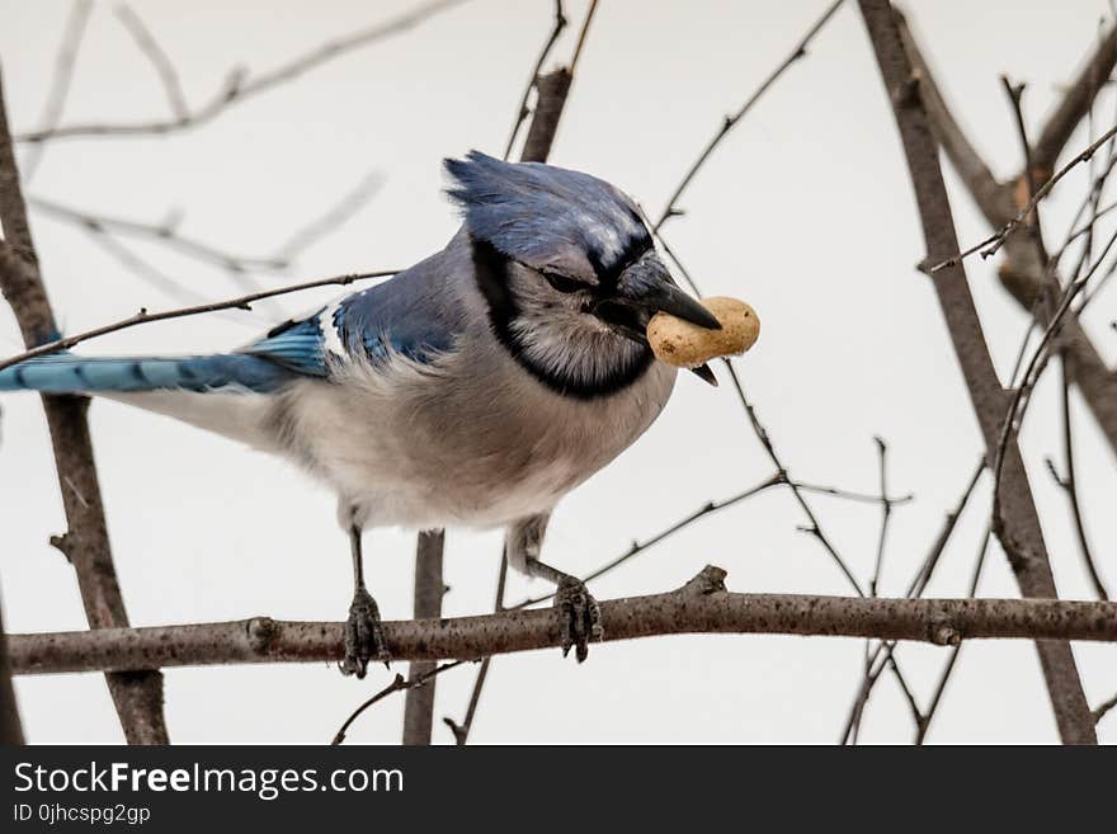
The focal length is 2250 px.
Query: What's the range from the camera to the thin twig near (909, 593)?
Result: approximately 0.612 metres
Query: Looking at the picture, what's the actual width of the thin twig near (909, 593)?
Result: approximately 0.003 metres
